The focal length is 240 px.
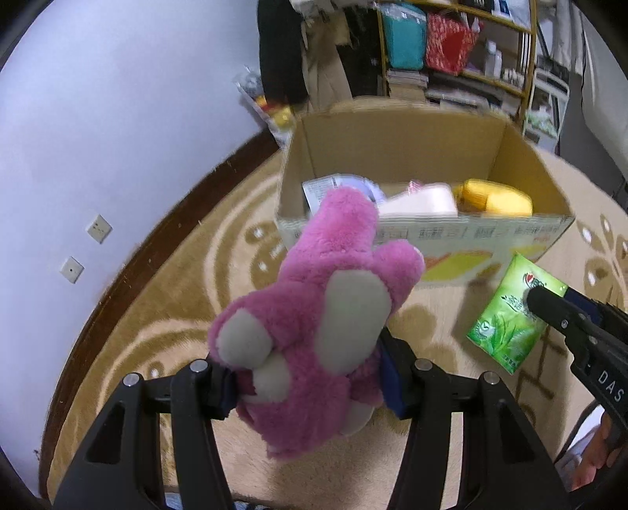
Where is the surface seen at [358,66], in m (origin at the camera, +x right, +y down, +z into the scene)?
(0.228, -0.891, 0.858)

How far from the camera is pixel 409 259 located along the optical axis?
0.105 meters

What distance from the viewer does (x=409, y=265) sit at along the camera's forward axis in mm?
104

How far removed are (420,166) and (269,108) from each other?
1.041 meters

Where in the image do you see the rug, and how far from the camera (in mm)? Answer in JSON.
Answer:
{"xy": [165, 314], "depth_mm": 272}

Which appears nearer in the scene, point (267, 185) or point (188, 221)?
point (267, 185)

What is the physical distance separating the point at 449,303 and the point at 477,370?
0.259 ft

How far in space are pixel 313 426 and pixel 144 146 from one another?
1104 millimetres

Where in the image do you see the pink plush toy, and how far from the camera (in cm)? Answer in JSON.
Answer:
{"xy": [314, 353], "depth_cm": 8.3}

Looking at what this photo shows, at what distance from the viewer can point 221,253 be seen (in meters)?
0.312

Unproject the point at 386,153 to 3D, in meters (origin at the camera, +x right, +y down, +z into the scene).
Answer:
(0.091, -0.125, 0.262)

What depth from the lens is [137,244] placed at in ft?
3.041

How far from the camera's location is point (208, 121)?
3.106 feet

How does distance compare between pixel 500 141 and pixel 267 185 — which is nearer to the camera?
pixel 500 141

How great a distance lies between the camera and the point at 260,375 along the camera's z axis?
77mm

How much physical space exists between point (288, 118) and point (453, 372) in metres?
1.243

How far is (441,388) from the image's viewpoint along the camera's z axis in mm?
61

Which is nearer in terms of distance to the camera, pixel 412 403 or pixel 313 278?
pixel 412 403

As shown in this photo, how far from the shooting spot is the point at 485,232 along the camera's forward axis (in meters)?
0.142
